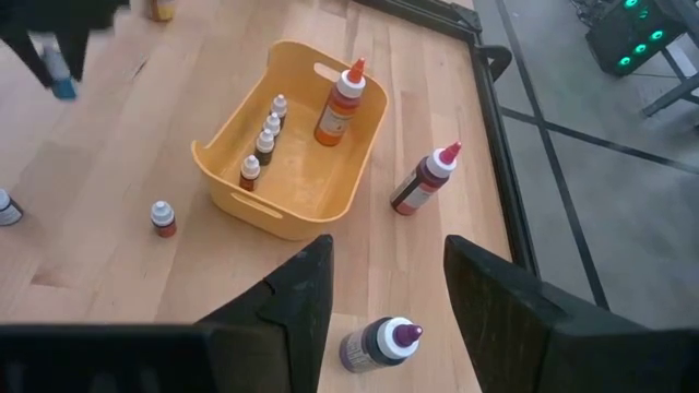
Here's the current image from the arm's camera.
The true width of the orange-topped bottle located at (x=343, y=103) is 3.2 centimeters.
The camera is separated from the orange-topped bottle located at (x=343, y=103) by 37.8 centimeters.
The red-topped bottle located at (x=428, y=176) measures 3.1 centimeters across.
